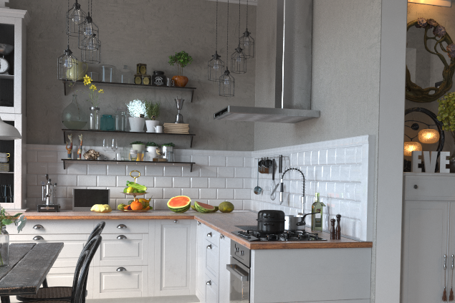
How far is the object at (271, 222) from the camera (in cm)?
398.7
